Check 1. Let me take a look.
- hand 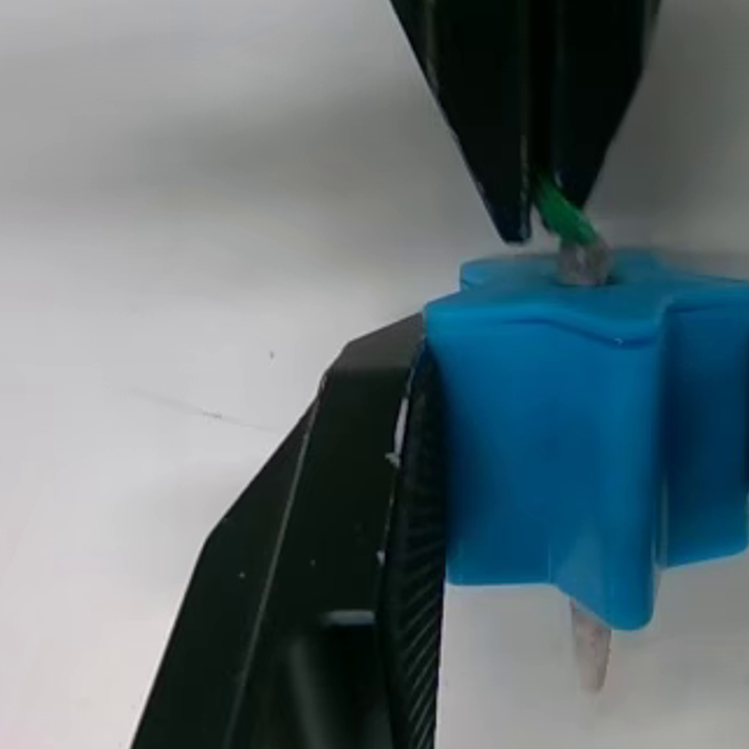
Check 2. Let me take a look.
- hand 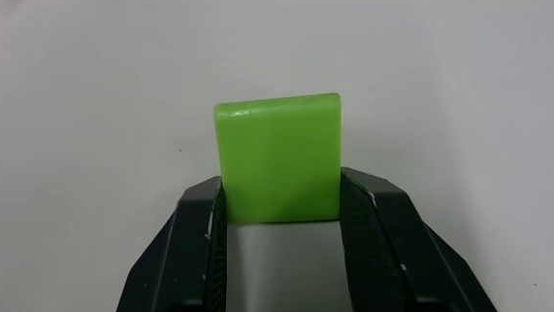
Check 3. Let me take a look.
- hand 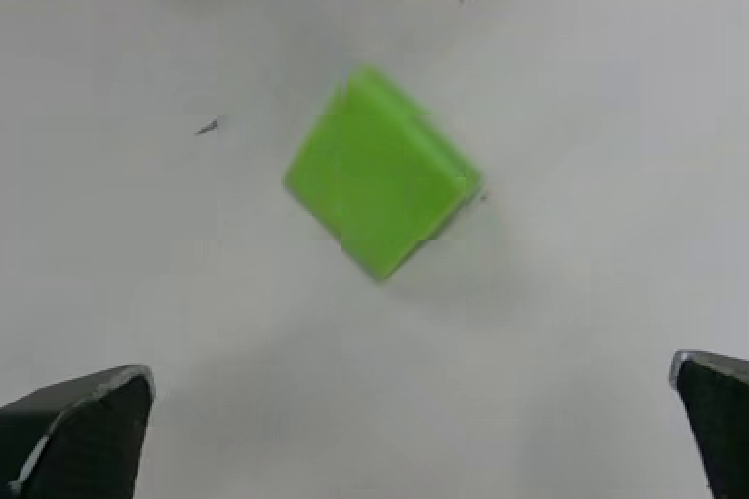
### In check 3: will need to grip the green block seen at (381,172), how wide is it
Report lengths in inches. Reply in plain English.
The estimated width of the green block seen at (381,172) is 1.3 in.

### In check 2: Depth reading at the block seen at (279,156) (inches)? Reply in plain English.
Relative to the camera, the block seen at (279,156) sits at a depth of 3.5 in.

